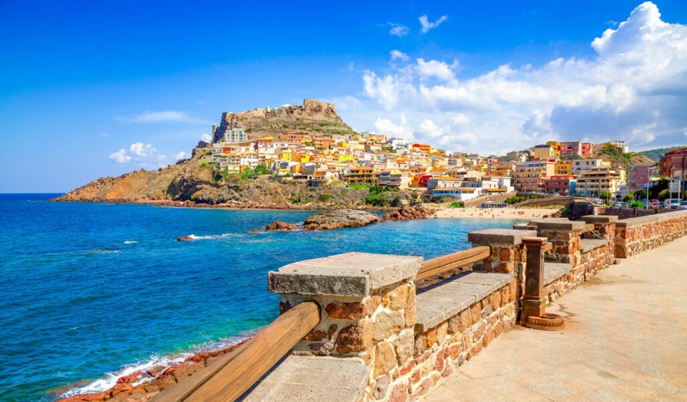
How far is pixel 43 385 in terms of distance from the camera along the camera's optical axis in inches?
421

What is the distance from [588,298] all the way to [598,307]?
541mm

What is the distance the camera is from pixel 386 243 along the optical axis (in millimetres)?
38438

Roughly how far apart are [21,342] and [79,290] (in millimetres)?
8137

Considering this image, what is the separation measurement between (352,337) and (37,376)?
504 inches

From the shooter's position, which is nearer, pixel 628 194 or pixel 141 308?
pixel 141 308

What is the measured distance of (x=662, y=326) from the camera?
5719mm

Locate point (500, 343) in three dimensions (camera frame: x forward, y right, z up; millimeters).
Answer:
(5086, 2012, -1826)

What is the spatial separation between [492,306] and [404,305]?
8.13 ft

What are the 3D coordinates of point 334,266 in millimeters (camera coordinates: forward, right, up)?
(2848, -65, -473)

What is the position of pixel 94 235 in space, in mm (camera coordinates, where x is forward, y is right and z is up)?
(49500, -31151, -4360)

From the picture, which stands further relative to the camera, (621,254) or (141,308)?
(141,308)

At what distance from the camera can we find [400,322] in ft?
10.3

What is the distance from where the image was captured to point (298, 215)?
2899 inches

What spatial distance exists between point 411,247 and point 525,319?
29.7 metres

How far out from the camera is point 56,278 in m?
25.0

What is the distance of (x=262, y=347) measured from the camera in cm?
213

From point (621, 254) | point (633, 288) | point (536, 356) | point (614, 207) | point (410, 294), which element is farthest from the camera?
point (614, 207)

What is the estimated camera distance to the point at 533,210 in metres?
73.0

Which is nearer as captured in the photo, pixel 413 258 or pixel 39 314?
pixel 413 258

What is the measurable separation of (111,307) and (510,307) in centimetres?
1813

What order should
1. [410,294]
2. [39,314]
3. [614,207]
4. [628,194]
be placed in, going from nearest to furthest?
[410,294] → [39,314] → [614,207] → [628,194]

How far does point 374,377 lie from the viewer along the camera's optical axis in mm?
2963
